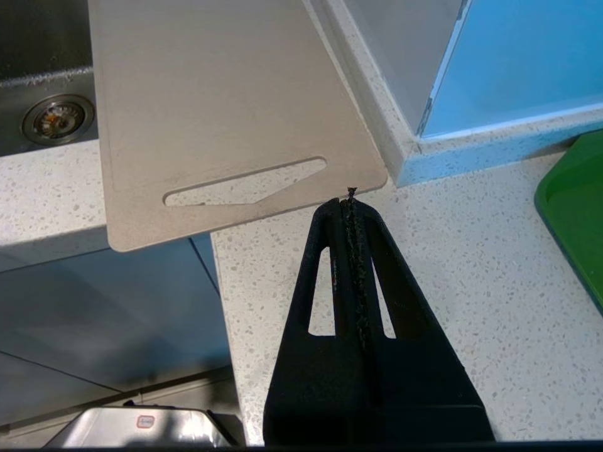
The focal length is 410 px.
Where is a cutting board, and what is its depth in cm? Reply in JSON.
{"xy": [217, 93], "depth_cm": 43.9}
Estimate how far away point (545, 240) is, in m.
0.371
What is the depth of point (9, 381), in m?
0.726
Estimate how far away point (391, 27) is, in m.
0.348
